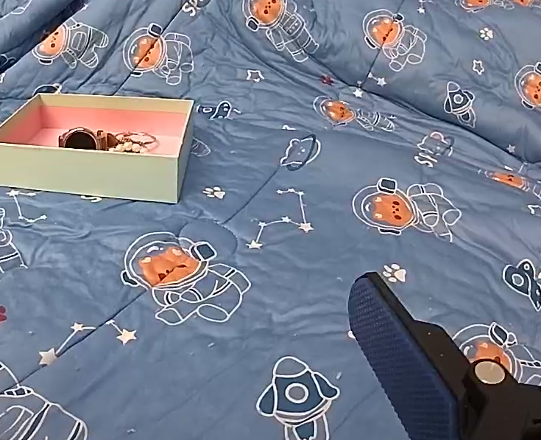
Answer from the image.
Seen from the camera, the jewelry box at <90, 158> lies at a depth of 38.5 cm.
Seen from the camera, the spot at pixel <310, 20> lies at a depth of 64.4 cm.
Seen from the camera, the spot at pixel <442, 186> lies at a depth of 46.3 cm.
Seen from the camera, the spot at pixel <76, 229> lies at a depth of 35.6 cm.
